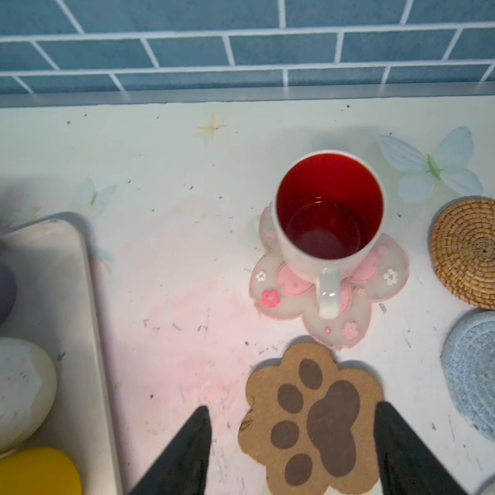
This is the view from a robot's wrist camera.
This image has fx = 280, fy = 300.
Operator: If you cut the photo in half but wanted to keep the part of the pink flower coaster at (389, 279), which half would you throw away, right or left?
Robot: left
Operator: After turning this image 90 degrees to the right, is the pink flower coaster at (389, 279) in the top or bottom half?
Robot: bottom
